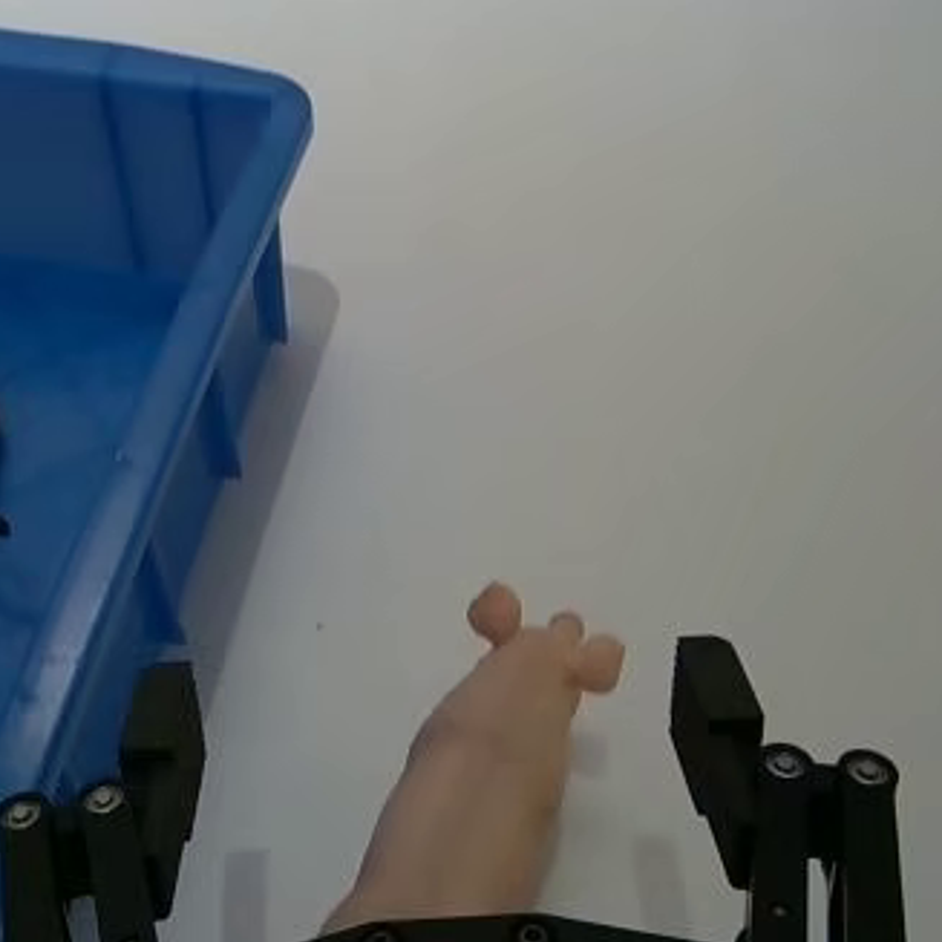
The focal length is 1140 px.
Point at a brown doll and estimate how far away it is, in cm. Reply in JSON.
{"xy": [462, 836], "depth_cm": 18.8}
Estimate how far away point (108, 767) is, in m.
0.224
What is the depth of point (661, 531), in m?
0.286
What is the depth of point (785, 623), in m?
0.270
